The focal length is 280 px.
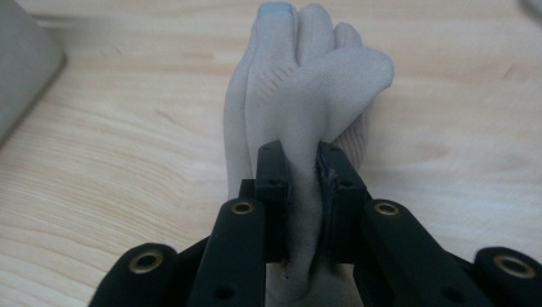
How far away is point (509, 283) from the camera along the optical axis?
0.167 ft

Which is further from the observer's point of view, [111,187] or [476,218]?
[111,187]

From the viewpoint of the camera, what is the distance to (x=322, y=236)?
9.1 centimetres

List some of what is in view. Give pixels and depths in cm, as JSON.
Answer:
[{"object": "beige glove", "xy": [301, 96], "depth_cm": 10.8}]

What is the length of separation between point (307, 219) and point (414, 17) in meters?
0.188

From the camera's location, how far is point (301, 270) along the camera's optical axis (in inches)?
3.65

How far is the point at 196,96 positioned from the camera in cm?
20.7

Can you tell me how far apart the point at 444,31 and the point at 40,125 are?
315mm

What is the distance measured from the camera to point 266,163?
91mm

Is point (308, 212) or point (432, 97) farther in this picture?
point (432, 97)

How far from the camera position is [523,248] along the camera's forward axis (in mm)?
126

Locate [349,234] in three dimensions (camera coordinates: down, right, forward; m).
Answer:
(0.023, 0.022, 0.079)

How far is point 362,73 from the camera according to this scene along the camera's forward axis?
114mm

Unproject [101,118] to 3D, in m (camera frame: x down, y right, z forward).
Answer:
(-0.027, -0.131, 0.215)

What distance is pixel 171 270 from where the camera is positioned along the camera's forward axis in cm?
5.7

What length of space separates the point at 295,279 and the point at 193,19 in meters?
0.241

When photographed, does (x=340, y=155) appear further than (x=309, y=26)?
No

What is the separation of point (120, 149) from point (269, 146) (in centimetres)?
13.8
